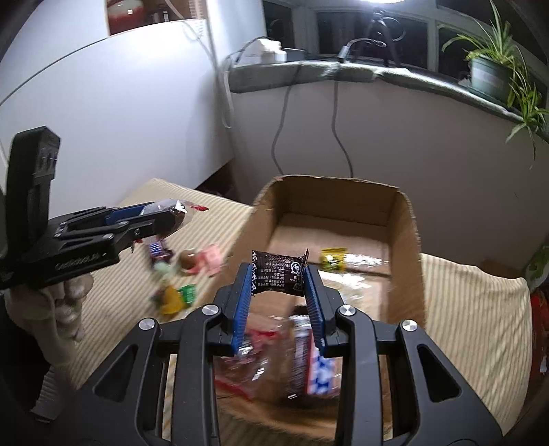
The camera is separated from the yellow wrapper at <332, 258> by 23 cm.
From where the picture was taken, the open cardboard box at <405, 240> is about 20 cm away.
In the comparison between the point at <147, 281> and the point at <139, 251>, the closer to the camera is the point at <147, 281>.
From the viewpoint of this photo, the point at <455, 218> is 43 cm away.
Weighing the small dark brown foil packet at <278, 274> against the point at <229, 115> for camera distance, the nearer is the small dark brown foil packet at <278, 274>.
